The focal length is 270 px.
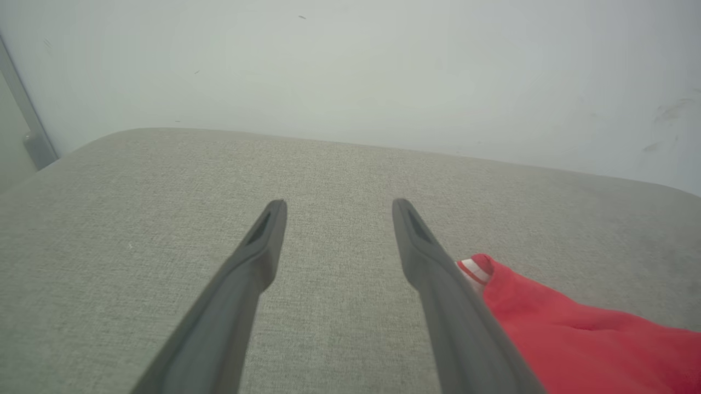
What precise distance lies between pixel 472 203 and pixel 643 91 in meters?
0.579

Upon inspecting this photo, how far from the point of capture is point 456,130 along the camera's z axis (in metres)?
0.596

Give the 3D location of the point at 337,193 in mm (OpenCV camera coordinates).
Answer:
(-11, 8, 303)

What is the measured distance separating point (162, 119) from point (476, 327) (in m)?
0.718

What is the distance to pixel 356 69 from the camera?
20.84 inches

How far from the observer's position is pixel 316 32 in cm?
49.6

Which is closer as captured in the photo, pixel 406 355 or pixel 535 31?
pixel 406 355

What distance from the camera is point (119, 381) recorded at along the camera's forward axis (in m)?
0.141

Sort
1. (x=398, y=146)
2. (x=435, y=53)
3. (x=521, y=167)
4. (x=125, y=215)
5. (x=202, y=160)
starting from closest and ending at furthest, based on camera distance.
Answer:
(x=125, y=215)
(x=202, y=160)
(x=521, y=167)
(x=435, y=53)
(x=398, y=146)

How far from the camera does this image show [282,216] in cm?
9.5

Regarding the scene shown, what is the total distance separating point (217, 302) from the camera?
0.063 metres

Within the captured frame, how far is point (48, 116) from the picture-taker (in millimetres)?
594

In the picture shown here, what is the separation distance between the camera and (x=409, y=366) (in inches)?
6.47

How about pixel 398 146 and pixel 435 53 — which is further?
pixel 398 146

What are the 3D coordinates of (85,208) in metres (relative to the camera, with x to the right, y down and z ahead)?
(-0.251, 0.021, 0.249)

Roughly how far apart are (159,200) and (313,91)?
37.6cm

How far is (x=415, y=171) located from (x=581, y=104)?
0.477 m

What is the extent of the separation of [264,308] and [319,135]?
0.467 meters

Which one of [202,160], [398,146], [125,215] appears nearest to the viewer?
[125,215]

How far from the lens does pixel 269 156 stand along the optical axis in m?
0.367

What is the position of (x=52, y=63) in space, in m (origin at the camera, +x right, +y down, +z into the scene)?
(-0.619, -0.259, 0.528)

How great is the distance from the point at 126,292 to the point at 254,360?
10.7cm
